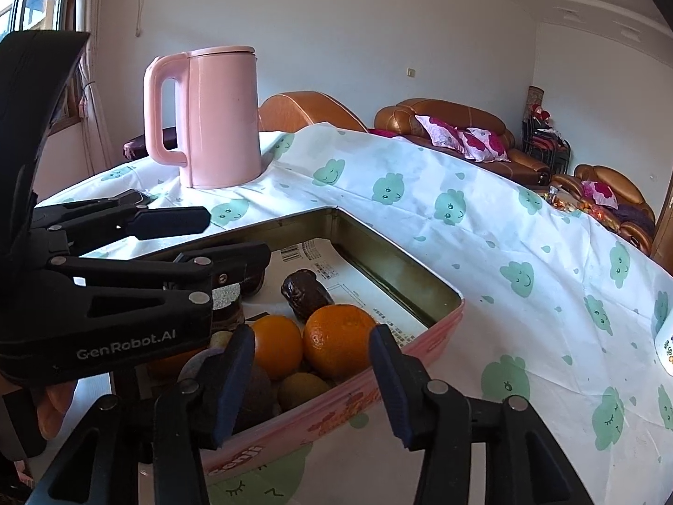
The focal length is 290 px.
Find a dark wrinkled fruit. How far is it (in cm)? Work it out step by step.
Pixel: (305, 295)
Endpoints: (289, 303), (320, 283)
Apparent size = √((320 - 289)² + (303 - 283)²) = 37 px
Physical size ≈ 2.6 cm
Depth = focal length × physical size / apparent size = 290 × 2.6 / 37 = 20.4 cm
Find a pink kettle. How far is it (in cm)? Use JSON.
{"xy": [217, 152], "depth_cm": 38.2}
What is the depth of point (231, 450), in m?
0.090
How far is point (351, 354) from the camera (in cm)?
14.4
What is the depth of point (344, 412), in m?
0.127
